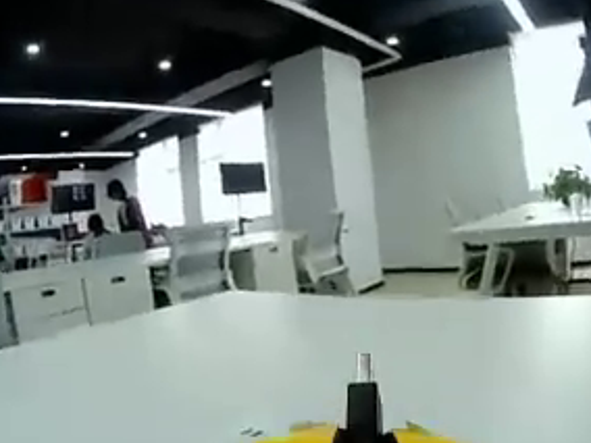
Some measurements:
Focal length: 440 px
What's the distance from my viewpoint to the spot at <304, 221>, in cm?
457.6 cm

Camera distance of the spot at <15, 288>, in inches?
69.8 in

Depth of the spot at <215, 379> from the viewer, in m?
0.478 m

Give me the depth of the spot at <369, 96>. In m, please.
5.668 m

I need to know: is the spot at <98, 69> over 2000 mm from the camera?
yes

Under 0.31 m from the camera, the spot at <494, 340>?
no

